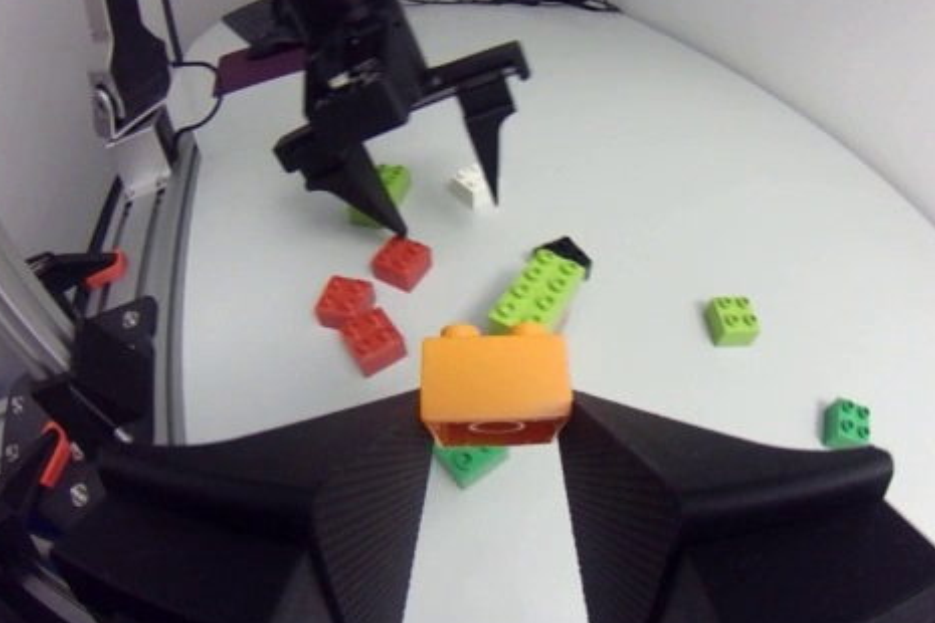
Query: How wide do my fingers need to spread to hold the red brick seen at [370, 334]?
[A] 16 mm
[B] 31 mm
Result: [B]
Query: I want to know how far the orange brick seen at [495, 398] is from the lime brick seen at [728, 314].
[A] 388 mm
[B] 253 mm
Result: [B]
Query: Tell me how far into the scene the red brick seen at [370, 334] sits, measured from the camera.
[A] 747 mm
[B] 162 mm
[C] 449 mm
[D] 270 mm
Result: [D]
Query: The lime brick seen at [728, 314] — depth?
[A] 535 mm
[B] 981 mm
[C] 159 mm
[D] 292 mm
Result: [D]
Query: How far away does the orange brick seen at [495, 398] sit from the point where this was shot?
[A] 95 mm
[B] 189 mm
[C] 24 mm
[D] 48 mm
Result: [A]
